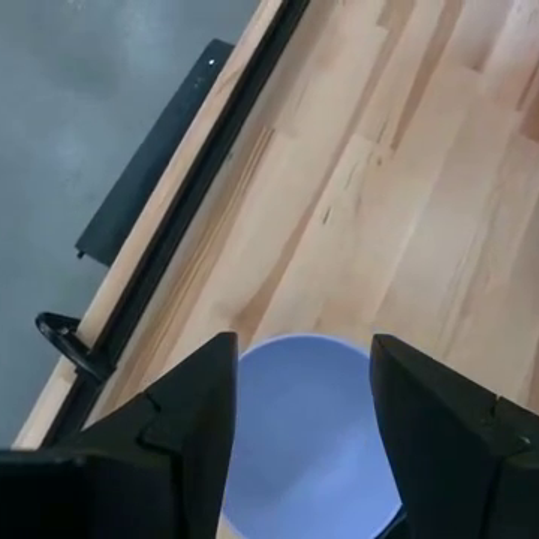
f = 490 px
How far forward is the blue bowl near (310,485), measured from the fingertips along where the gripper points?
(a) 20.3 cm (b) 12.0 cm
a

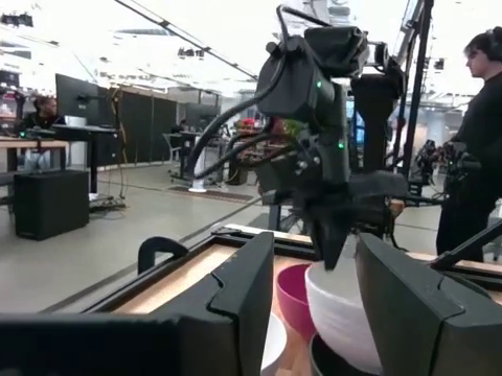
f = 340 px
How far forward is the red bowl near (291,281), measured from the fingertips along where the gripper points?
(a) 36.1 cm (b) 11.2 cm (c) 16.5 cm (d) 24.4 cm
a

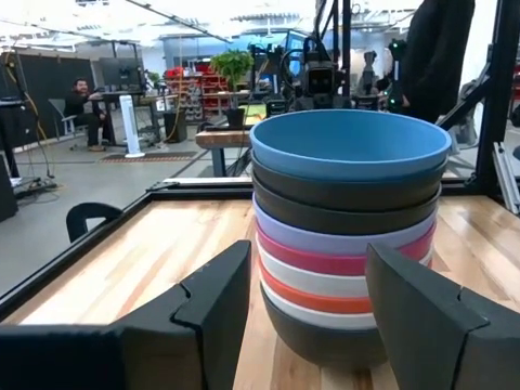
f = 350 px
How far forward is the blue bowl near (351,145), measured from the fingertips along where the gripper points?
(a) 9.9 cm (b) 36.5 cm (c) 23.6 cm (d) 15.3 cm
c

